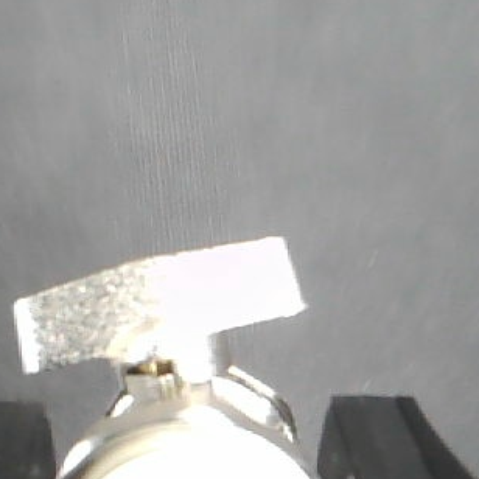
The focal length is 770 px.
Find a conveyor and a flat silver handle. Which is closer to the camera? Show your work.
Conveyor: pixel (159, 78), depth ≈ 34.2 cm
Flat silver handle: pixel (156, 302), depth ≈ 10.5 cm
Comparison: 10.5 < 34.2
Answer: flat silver handle
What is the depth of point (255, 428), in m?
0.099
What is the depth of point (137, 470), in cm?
9.4
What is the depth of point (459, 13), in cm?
34.9
